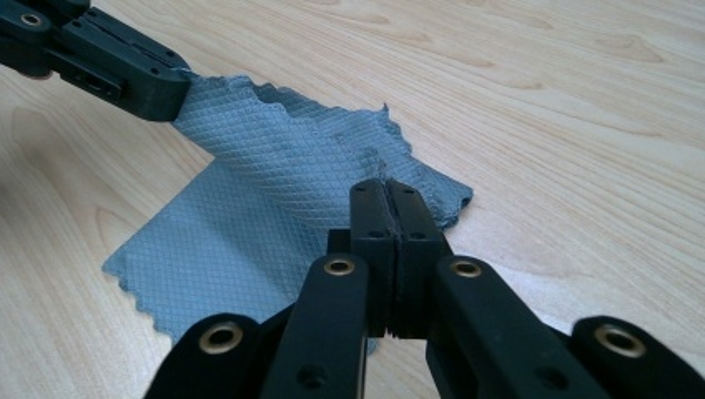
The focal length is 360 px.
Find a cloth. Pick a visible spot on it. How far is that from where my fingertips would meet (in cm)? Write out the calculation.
Where the fingertips would meet: pixel (380, 220), depth ≈ 11.2 cm
Cloth: pixel (216, 258), depth ≈ 17.3 cm
Forward = object depth − fingertip depth = 17.3 − 11.2 = 6.1 cm
Right of the fingertips ≈ -7.3 cm
Down from the fingertips ≈ 2.2 cm
Straight-line distance = √(forward² + right² + down²) = √(6.1² + (-7.3)² + 2.2²) = 9.8 cm
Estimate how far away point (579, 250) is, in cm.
16.0
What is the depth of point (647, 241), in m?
0.159
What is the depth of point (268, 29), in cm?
27.4
